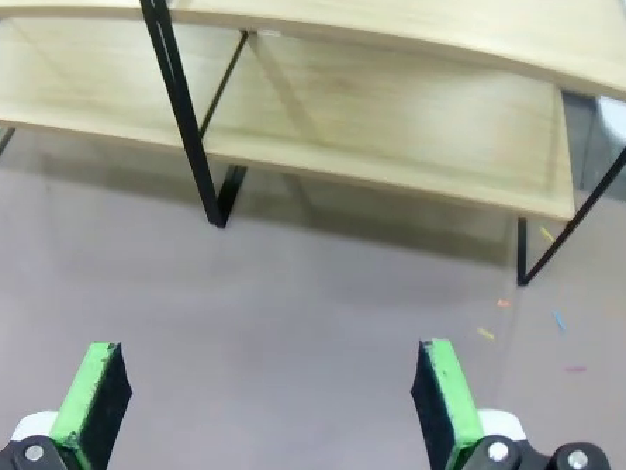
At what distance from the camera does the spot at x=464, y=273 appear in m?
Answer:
0.623 metres
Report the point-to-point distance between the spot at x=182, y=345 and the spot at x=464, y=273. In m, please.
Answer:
0.357 metres
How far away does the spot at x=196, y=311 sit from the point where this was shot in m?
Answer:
0.596 metres
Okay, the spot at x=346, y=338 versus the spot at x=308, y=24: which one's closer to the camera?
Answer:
The spot at x=308, y=24
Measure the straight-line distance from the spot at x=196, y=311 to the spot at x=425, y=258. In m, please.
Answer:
0.291 metres
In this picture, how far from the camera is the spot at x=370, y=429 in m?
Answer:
0.534 metres
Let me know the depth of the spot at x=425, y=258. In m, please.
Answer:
0.633 metres
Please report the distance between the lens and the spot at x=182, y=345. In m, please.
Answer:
0.576 metres
